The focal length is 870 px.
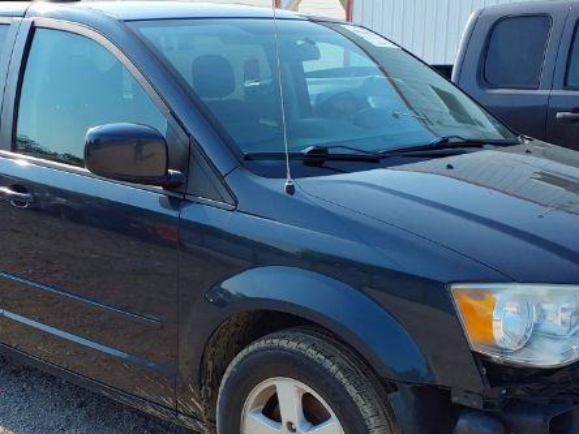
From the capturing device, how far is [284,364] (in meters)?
2.83

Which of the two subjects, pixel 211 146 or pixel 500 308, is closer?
pixel 500 308

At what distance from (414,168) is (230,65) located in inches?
33.6

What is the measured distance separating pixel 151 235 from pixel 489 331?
4.31ft

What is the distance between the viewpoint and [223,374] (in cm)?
314

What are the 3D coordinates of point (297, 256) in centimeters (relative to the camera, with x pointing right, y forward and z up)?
(3, 281, -13)

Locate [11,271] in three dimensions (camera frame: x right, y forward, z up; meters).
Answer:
(-1.22, 3.80, -0.24)

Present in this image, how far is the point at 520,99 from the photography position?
6756 millimetres

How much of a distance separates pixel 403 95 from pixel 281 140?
90cm

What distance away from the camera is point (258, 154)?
3.14 metres

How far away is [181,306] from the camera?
10.3 ft

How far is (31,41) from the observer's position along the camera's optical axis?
3839 millimetres

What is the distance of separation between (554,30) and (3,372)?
184 inches

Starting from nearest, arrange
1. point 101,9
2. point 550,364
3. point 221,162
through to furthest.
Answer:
point 550,364 → point 221,162 → point 101,9

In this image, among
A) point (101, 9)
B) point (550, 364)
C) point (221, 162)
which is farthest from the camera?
point (101, 9)

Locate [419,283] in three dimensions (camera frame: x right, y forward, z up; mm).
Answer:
(381, 2570, -196)

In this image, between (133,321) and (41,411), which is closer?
(133,321)

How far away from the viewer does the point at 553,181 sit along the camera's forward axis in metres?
3.30

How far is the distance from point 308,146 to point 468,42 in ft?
14.0

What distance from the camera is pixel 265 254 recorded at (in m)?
2.89

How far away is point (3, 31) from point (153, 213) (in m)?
1.40

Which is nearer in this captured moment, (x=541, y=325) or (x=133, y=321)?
(x=541, y=325)

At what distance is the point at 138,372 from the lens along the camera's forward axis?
11.0 ft
